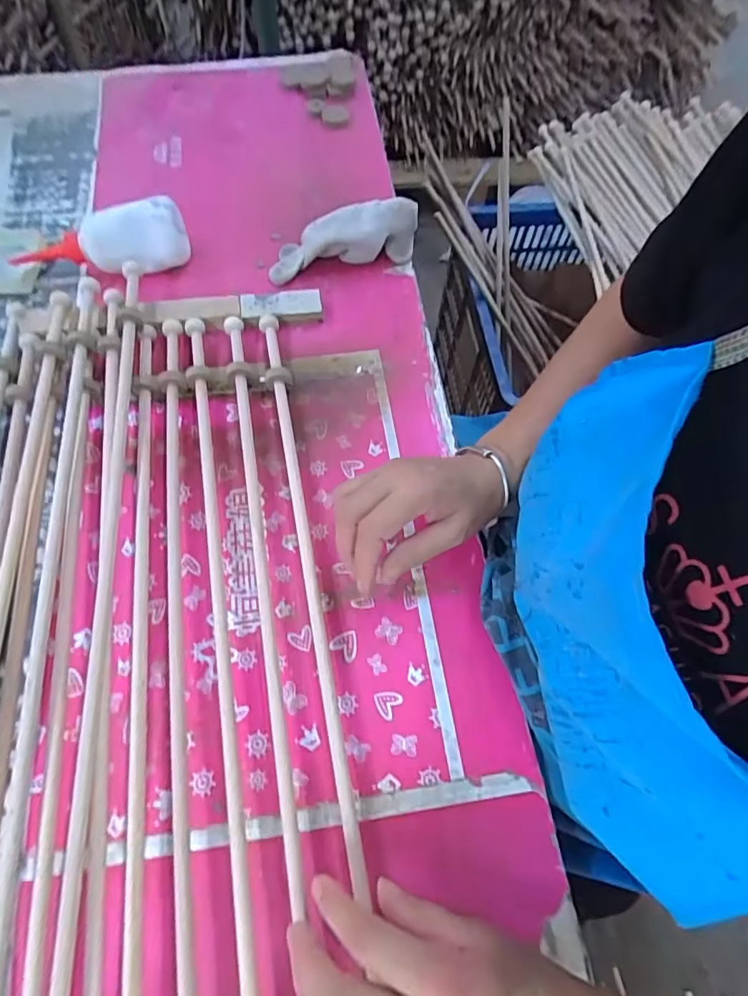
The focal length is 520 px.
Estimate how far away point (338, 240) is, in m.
0.541
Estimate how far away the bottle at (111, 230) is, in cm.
54.8
